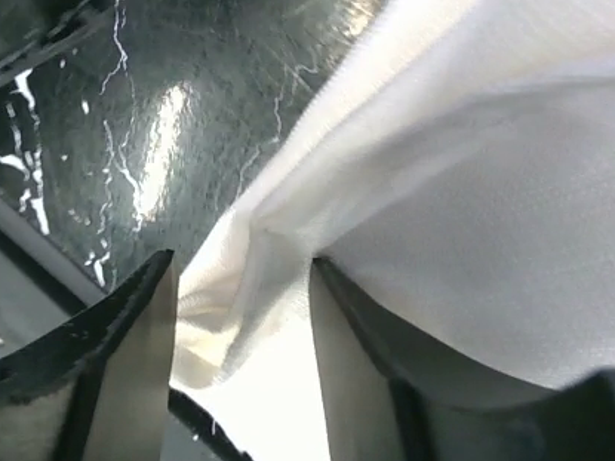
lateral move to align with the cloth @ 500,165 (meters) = right: 0.05
